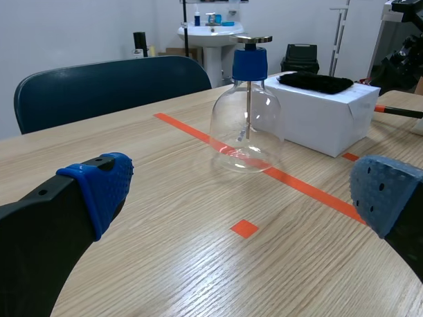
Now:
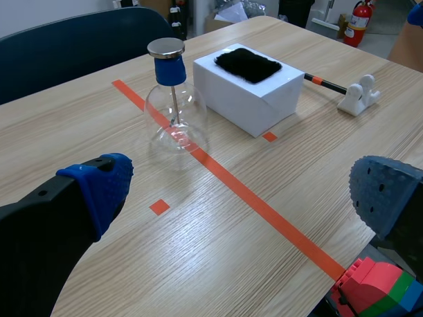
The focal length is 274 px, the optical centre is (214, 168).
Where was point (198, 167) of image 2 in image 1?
[279, 186]
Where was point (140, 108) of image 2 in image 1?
[190, 133]
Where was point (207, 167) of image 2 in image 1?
[290, 185]
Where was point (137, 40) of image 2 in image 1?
[176, 85]
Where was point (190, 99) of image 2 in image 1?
[268, 102]
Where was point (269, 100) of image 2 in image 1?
[353, 110]
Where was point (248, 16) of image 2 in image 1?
hidden
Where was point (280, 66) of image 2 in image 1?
[352, 82]
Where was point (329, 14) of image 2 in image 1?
hidden
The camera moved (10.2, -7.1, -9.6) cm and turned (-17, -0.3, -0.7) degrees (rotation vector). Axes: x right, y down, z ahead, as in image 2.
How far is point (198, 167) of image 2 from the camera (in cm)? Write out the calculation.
Match in image 1: (279, 186)
Lens distortion: small
Without the rotation = (279, 186) rotated by (17, 0.3, 0.7) degrees = (282, 104)
Parallax in x = 282 - 198 = 84 px
Pixels from centre = 282 - 214 = 68 px
Depth = (focal length · move right - pixels from centre · move ahead) / parallax = (274 · 10.2 - 68 · (-9.6)) / 84 = (2794.8 - (-652.8)) / 84 = 3447.6 / 84 = 41.0 cm
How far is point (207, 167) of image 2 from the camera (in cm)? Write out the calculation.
Match in image 1: (290, 185)
Lens distortion: small
Without the rotation = (290, 185) rotated by (17, 0.3, 0.7) degrees = (294, 103)
Parallax in x = 294 - 207 = 87 px
Pixels from centre = 294 - 214 = 80 px
Depth = (focal length · move right - pixels from centre · move ahead) / parallax = (274 · 10.2 - 80 · (-9.6)) / 87 = (2794.8 - (-768)) / 87 = 3562.8 / 87 = 41.0 cm
